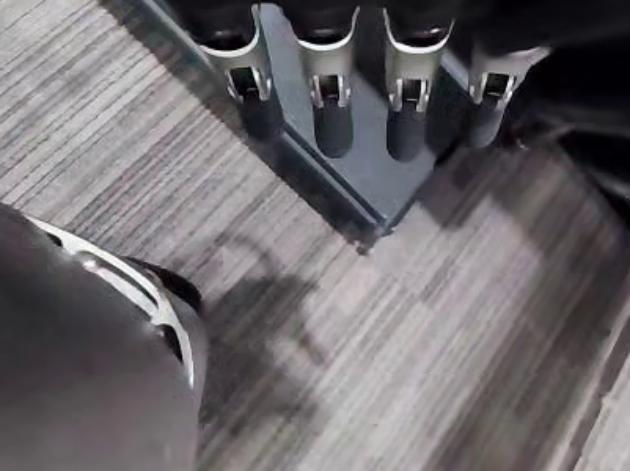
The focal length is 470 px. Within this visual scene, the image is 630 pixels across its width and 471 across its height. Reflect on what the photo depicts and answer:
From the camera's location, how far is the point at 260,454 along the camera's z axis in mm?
566

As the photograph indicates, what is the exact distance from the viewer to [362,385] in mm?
603

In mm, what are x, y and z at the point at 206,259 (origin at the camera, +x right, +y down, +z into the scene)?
(-121, 29, 581)

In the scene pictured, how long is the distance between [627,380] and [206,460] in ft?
2.13

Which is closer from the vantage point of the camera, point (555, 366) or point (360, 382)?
point (360, 382)

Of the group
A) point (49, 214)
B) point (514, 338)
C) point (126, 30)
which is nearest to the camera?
point (49, 214)

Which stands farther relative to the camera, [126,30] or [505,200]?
[505,200]

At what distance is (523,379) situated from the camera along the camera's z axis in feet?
2.17

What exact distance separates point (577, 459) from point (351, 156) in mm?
587

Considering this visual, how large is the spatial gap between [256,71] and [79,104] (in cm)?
50.6

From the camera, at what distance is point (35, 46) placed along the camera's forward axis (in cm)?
56.9

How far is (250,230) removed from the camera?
59.6 centimetres

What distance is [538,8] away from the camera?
62 millimetres

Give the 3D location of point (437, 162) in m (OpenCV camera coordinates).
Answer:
(0.132, -0.078, 0.502)

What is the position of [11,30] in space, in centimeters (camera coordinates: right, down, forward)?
(-30.8, -21.1, 56.5)

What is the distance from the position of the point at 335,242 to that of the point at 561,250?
1.217ft

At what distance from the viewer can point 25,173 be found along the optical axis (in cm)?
55.1

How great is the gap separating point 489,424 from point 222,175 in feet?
1.61

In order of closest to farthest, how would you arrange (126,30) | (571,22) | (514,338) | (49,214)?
(571,22) → (49,214) → (126,30) → (514,338)

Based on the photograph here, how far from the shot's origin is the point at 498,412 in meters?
0.65

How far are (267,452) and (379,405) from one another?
14.7 centimetres

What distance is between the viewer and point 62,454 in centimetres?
13.7

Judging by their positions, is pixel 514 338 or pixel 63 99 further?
pixel 514 338
